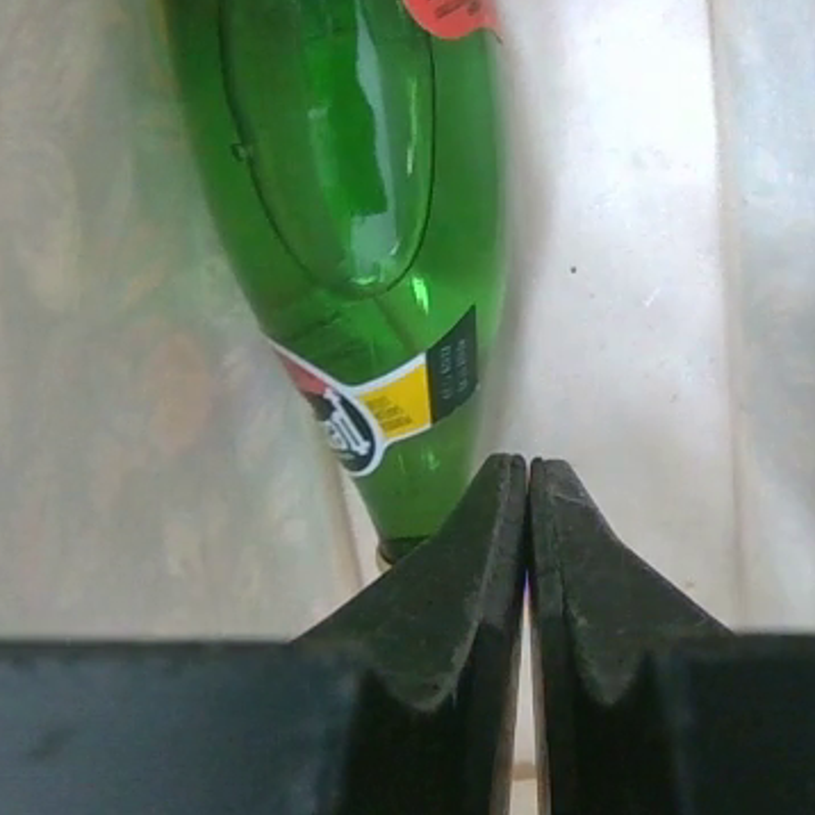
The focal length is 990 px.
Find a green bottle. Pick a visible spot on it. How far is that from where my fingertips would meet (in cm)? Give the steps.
Where the fingertips would meet: at (523, 484), depth ~ 14.9 cm
Green bottle: at (333, 28), depth ~ 19.6 cm
Ahead = object depth - fingertip depth = 19.6 - 14.9 = 4.7 cm
Right of the fingertips ~ -3.9 cm
Down from the fingertips ~ -8.5 cm
Straight-line distance = sqrt(ahead**2 + right**2 + down**2) = sqrt(4.7**2 + (-3.9)**2 + (-8.5)**2) = 10.5 cm
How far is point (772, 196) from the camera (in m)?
0.267
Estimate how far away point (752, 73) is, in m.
0.255
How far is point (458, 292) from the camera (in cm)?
22.6
